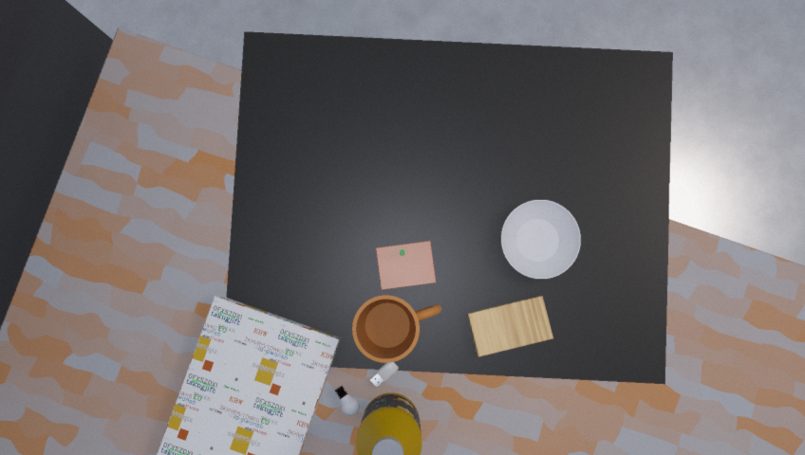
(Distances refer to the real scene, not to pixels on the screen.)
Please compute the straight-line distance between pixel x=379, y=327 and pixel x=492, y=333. 134 mm.
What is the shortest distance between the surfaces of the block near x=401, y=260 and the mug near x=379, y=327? 6 mm.
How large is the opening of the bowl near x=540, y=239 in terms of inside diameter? 91 mm.
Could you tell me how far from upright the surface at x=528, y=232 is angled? 90 degrees.
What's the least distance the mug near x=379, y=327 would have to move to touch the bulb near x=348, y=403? 55 mm.
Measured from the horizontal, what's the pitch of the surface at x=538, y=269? 46 degrees.
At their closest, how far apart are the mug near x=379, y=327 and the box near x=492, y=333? 38 mm.
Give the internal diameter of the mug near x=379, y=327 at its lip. 66 mm.
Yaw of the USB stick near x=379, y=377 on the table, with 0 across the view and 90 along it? 42 degrees.
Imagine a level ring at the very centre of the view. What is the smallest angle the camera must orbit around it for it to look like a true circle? 4 degrees.
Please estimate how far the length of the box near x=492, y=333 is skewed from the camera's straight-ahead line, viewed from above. 79 degrees.
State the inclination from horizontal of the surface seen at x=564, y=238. 44 degrees.
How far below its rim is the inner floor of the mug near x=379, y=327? 72 mm.
